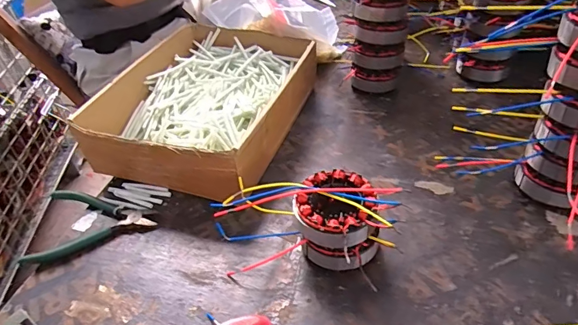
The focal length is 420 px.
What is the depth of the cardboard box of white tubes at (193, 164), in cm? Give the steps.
Edges: (70, 116), (298, 114)
Actual span ≈ 34.3 cm
Apparent span = √((298 − 70)² + (116 − 114)²) = 228 px
Depth = focal length × actual span / apparent span = 420 × 34.3 / 228 = 63.2 cm
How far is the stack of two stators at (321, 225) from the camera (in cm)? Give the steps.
Edges: (212, 216), (401, 204)
Actual span ≈ 20.4 cm
Apparent span = √((401 − 212)² + (216 − 204)²) = 189 px
Depth = focal length × actual span / apparent span = 420 × 20.4 / 189 = 45.3 cm
